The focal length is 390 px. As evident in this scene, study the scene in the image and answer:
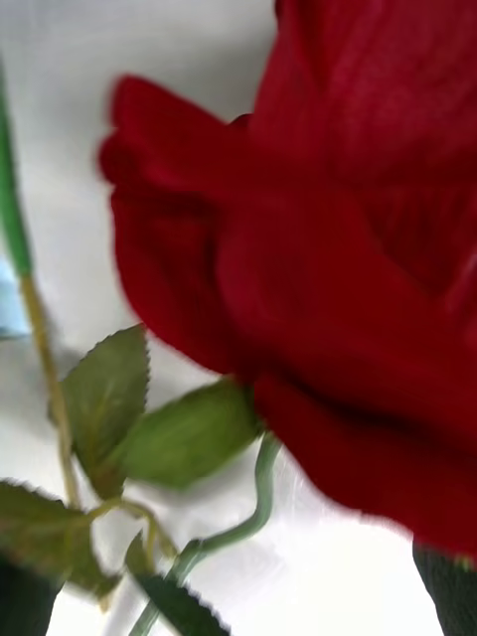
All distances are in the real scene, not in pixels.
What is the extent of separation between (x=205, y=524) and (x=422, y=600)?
0.258 ft

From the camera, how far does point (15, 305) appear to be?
10.7cm

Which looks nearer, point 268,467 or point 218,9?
point 218,9

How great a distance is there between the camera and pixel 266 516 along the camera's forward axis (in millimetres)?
121

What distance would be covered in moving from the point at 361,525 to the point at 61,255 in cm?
12.0

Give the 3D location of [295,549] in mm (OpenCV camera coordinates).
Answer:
(20, 75, 127)

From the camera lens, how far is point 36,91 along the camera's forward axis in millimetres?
90

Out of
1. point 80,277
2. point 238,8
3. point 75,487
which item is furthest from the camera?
point 75,487

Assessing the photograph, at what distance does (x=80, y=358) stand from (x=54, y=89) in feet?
0.222

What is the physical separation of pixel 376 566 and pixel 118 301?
0.118 m

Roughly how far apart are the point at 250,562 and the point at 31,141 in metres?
0.141

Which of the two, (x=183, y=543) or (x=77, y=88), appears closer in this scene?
(x=77, y=88)

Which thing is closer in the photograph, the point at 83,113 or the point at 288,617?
the point at 83,113

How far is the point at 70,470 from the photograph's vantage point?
0.402 ft

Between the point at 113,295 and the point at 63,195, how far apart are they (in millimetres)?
28

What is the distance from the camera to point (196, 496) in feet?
0.405

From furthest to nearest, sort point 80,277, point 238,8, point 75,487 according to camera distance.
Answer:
point 75,487
point 80,277
point 238,8

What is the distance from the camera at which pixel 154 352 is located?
0.109 metres

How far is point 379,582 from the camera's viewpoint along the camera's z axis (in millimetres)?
129

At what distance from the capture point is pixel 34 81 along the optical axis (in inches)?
3.53

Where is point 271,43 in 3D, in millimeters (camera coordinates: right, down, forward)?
(8, -61, 85)

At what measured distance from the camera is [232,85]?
0.287 ft

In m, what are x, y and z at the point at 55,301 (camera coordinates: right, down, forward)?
(-0.049, -0.005, 0.106)
